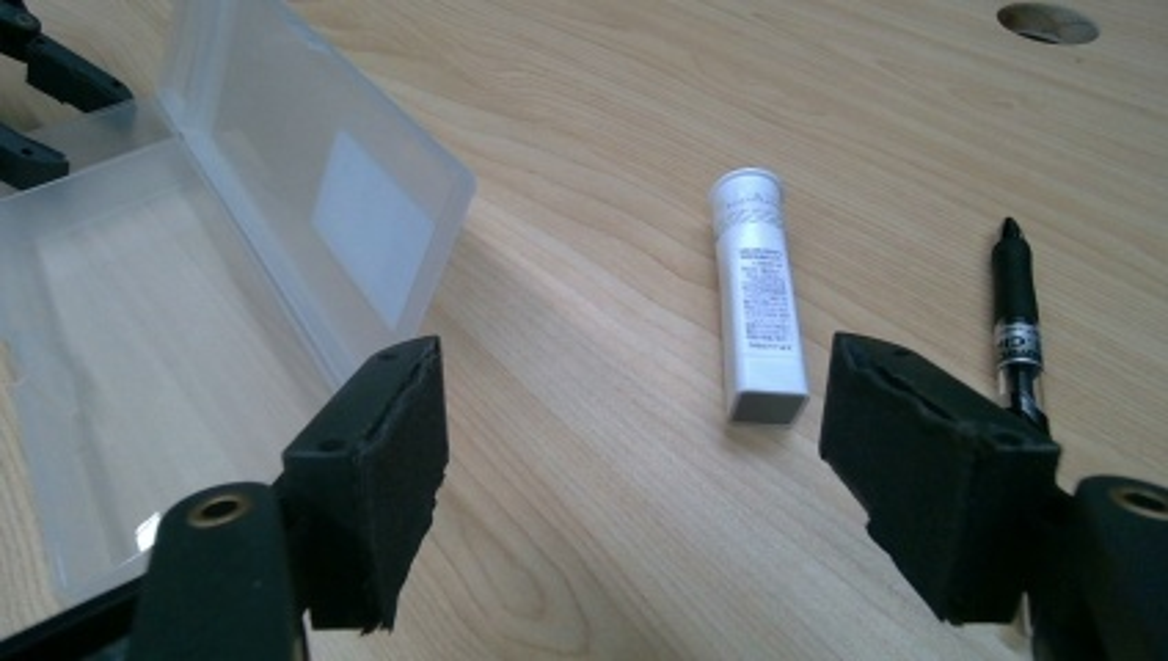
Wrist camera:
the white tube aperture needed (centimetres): 2.2
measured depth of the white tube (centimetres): 17.9
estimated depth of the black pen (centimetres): 18.6
